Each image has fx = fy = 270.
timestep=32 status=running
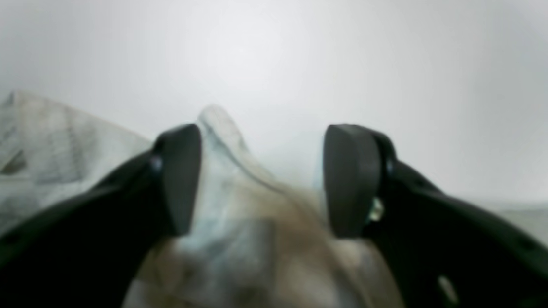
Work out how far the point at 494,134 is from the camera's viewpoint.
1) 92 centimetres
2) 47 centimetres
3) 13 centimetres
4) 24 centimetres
3) 13 centimetres
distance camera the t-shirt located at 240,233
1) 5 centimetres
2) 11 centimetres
2) 11 centimetres
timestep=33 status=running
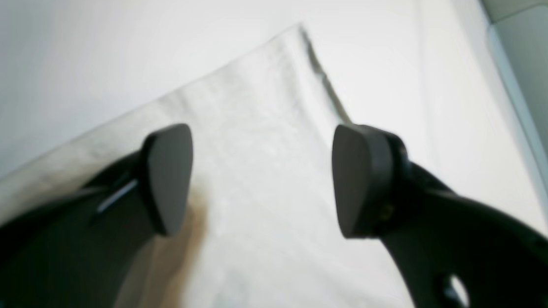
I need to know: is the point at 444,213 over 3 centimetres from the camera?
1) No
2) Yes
2) Yes
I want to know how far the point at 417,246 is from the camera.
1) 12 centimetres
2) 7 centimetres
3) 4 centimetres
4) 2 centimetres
2) 7 centimetres
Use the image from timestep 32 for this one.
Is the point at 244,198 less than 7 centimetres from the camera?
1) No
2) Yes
1) No
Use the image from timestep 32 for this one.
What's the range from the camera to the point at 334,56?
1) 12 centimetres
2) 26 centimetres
1) 12 centimetres
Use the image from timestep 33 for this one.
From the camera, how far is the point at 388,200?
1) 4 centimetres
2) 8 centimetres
2) 8 centimetres
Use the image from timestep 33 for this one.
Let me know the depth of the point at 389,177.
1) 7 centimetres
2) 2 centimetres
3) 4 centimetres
1) 7 centimetres
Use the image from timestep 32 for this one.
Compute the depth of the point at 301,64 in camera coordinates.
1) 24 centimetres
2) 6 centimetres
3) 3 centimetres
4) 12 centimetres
4) 12 centimetres
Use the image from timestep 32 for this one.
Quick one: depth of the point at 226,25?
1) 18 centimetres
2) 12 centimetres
2) 12 centimetres
